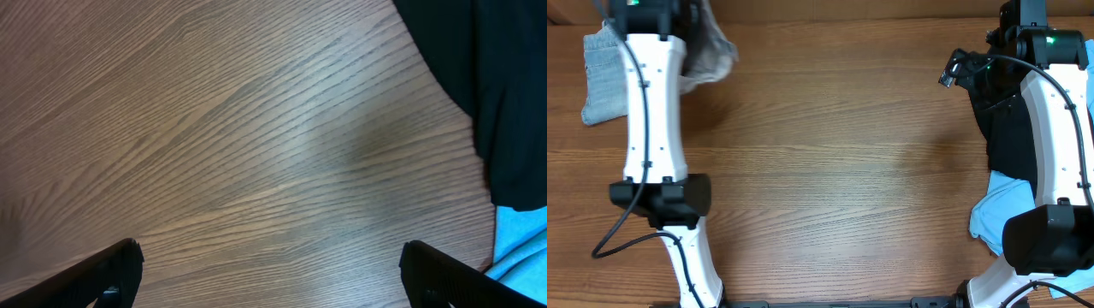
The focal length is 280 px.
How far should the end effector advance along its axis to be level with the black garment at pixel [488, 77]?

16.0 centimeters

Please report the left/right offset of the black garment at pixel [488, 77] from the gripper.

right by 17.7 centimeters

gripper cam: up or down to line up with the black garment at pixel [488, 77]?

up

